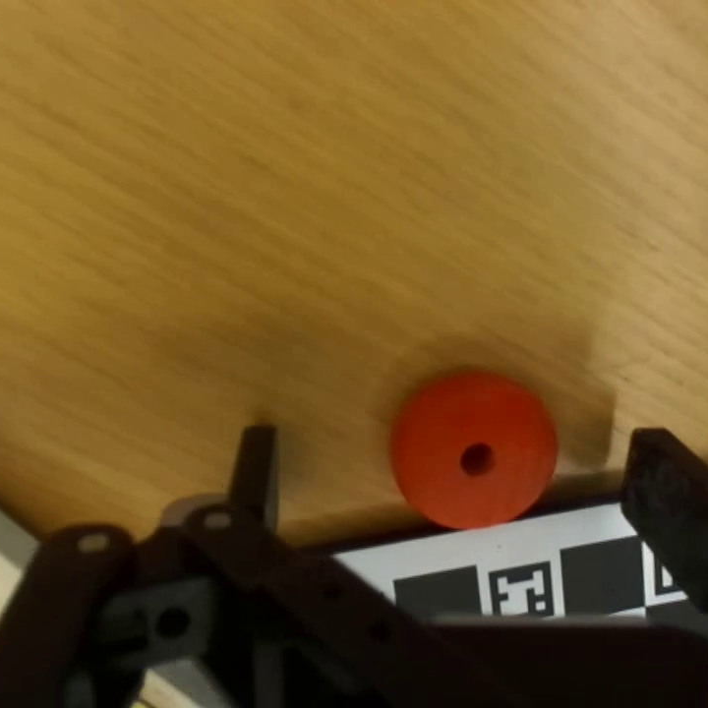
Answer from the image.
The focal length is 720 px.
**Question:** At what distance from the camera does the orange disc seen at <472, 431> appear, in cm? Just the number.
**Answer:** 15.5

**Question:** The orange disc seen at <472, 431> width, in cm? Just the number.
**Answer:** 3.6

